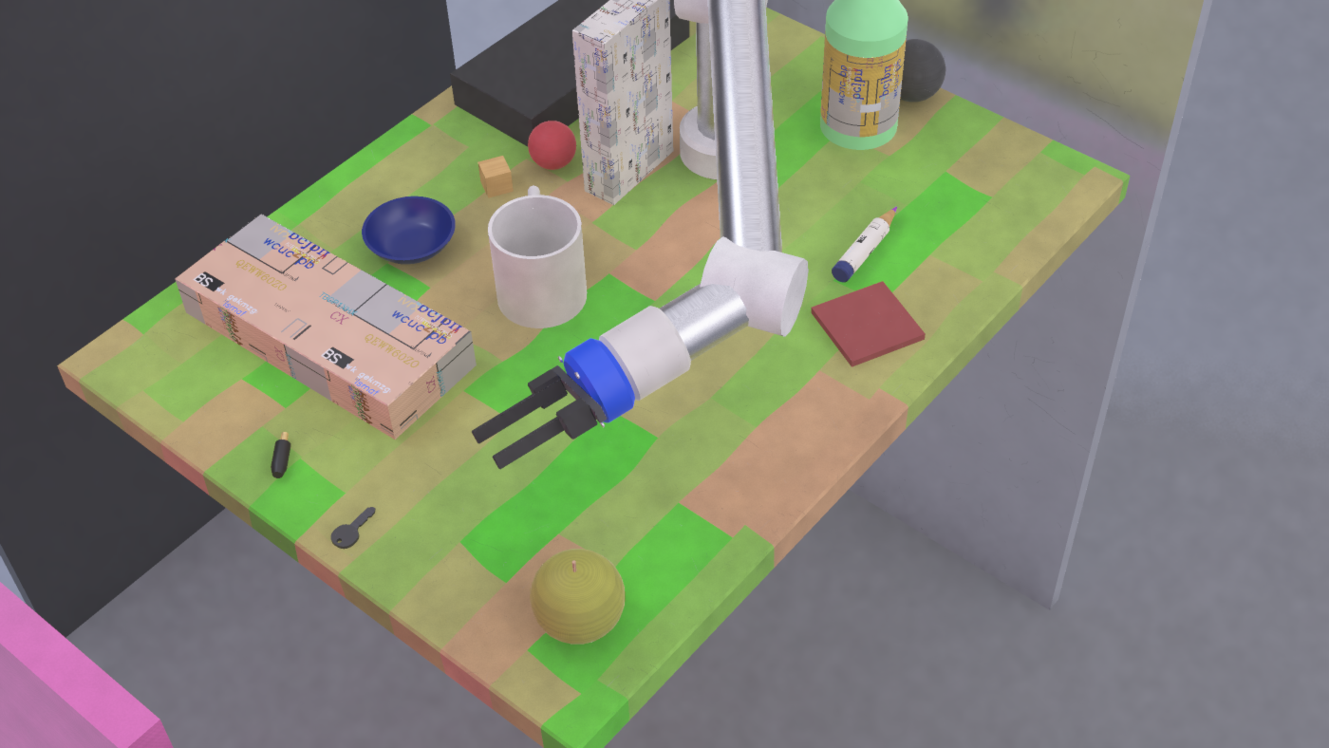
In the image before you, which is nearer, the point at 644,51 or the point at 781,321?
the point at 781,321

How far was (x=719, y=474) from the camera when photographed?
129.2 centimetres

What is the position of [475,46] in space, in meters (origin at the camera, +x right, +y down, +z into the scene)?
(-0.311, -0.537, 2.819)

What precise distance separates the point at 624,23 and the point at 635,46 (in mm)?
29

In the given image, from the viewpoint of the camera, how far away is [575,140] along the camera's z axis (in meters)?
1.516

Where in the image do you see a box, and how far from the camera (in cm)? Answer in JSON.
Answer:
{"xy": [327, 325], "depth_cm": 134.8}

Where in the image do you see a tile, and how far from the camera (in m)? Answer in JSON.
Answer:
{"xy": [868, 324], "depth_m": 1.383}

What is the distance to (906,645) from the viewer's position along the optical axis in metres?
2.028

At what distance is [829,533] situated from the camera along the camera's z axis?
7.020ft

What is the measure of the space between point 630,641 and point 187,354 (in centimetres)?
45.7

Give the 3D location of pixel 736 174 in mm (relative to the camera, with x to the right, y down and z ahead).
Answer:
(52, -145, 1247)

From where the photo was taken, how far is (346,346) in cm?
133.2

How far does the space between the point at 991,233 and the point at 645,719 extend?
78.5cm

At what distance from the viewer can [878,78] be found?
4.848ft

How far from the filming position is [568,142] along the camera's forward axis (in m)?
1.501

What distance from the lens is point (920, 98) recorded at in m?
1.555

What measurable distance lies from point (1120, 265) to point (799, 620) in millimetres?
637

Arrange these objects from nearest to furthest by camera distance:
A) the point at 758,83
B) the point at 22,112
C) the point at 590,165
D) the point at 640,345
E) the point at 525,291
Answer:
the point at 640,345, the point at 758,83, the point at 525,291, the point at 590,165, the point at 22,112

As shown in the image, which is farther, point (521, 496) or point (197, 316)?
point (197, 316)
